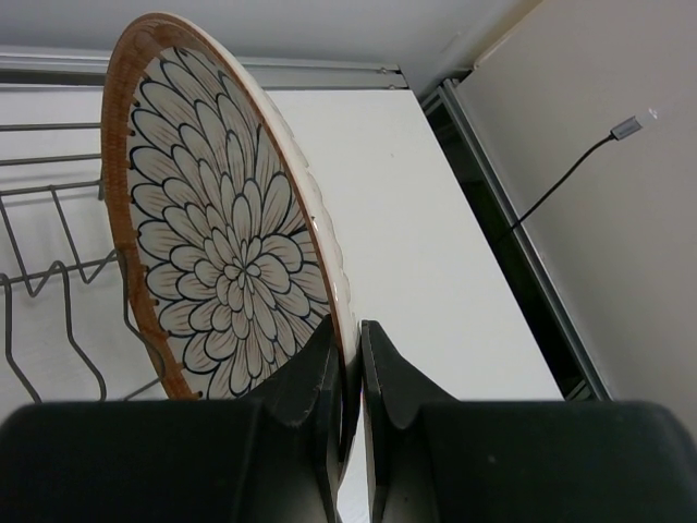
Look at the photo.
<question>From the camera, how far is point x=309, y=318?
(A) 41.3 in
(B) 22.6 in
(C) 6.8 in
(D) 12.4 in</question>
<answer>C</answer>
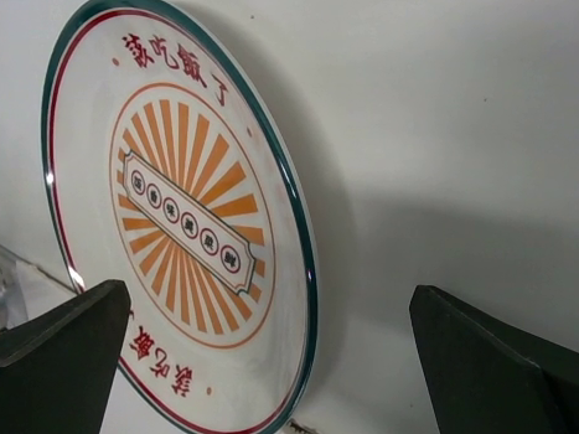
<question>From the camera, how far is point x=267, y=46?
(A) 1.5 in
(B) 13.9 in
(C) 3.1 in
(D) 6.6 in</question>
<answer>D</answer>
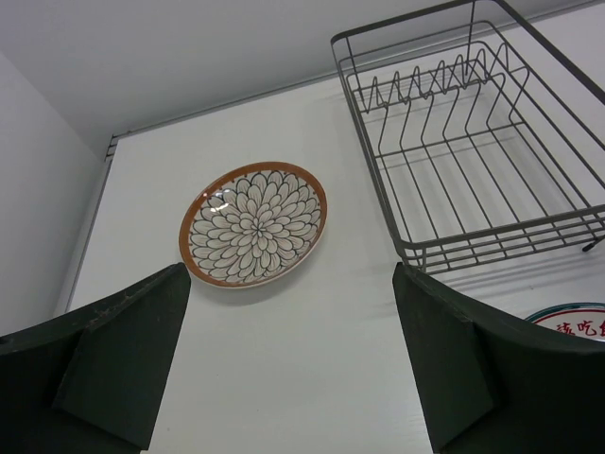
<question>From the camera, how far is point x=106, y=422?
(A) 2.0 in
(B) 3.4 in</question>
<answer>B</answer>
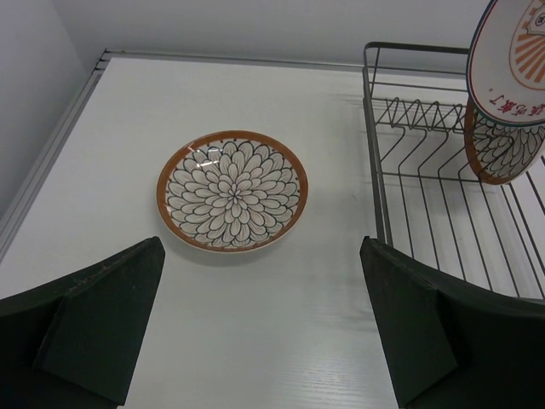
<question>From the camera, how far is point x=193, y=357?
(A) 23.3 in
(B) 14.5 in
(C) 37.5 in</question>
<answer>B</answer>
